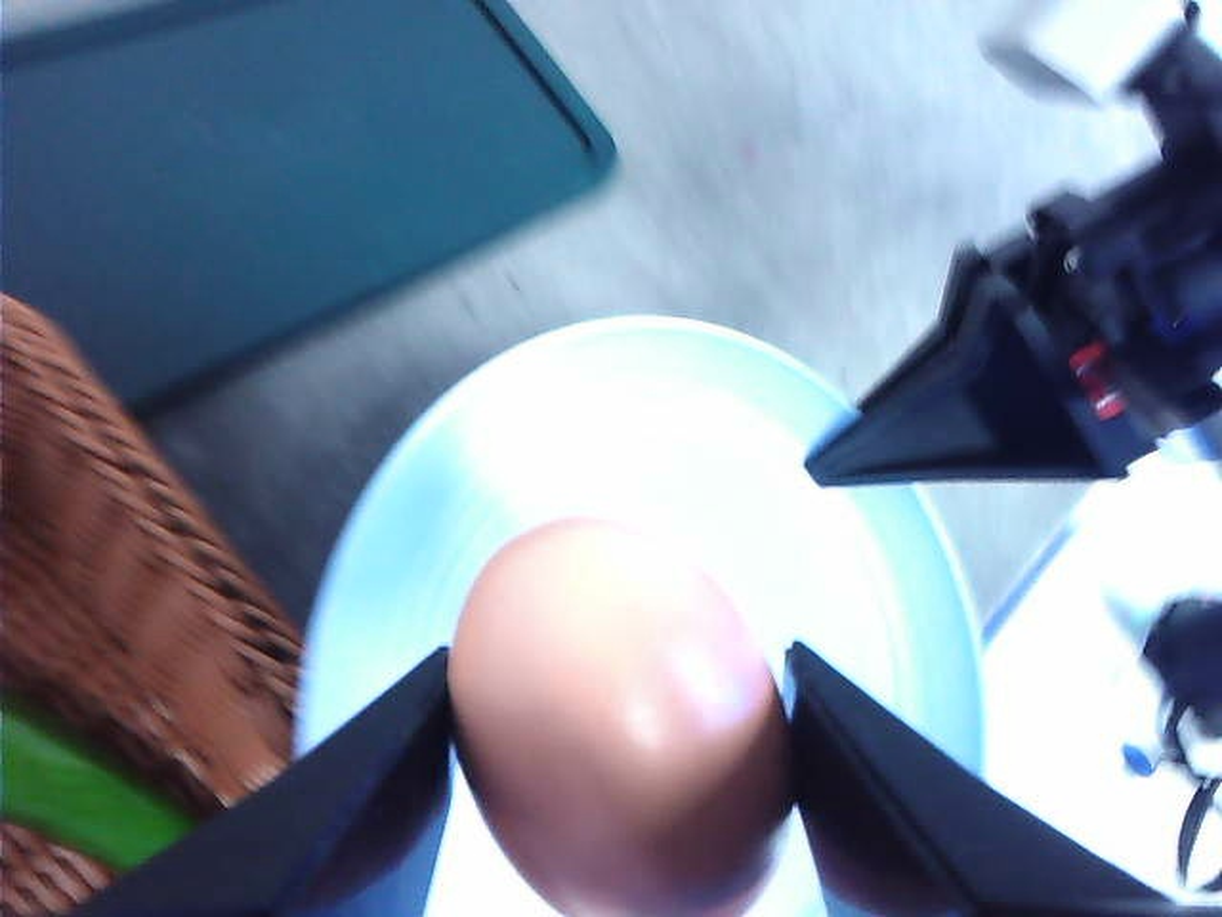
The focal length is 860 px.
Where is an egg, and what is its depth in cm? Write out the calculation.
Position in the image: (621, 726)
Opposite edges: (455, 718), (783, 718)
Apparent size = 783 − 455 = 328 px
True size ≈ 4.2 cm
Distance from the camera = focal length × true size ÷ apparent size = 860 × 4.2 ÷ 328 = 11.0 cm
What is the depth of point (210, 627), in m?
0.241
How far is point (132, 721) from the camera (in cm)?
26.1
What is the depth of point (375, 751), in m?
0.093
